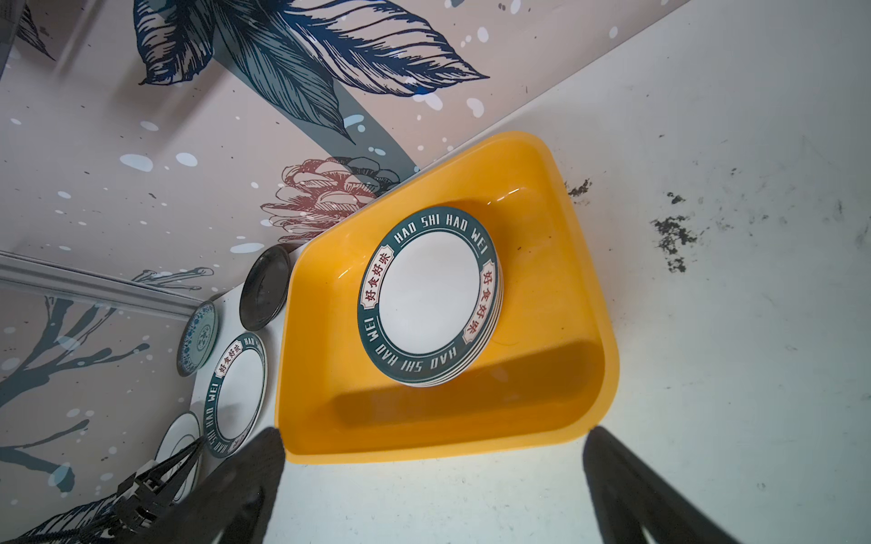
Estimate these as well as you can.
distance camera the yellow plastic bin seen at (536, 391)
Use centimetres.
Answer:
Close to 26.9 centimetres.
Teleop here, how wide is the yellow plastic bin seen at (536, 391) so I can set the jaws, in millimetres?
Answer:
I'd put it at 250 millimetres.
